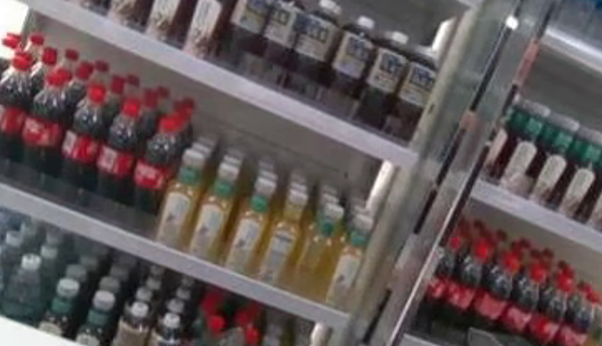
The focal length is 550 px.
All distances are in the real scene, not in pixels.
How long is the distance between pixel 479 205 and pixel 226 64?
748mm

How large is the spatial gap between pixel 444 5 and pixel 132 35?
63.9 cm

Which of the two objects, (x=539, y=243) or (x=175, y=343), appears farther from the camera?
(x=539, y=243)

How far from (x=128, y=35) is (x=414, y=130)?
580 millimetres

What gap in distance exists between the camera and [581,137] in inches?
45.71

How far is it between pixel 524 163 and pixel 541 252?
1.096 ft

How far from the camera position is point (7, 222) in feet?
3.978

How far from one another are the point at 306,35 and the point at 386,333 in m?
0.592

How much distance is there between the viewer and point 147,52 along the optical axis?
3.378ft

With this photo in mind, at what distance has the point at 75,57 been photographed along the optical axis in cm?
123.0

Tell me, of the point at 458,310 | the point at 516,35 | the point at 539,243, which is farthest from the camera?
the point at 539,243

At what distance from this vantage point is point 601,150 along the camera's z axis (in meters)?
1.161

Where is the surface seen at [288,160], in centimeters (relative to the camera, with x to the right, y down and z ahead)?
(-2.9, -2.9, 135.3)

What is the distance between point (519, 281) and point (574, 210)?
0.198 metres

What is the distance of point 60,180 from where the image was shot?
1.070m

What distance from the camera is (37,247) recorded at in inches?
46.06

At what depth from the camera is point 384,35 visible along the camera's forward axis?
43.77 inches

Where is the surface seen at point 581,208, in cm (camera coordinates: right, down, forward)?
(62.9, 8.0, 118.6)

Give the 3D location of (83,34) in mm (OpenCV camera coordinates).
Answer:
(-509, -325, 1331)

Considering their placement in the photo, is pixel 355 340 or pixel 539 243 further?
pixel 539 243

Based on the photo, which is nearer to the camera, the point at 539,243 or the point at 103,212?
the point at 103,212

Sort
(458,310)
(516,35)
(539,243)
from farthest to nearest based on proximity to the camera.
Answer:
(539,243) > (458,310) > (516,35)

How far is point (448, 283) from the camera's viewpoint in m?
1.141
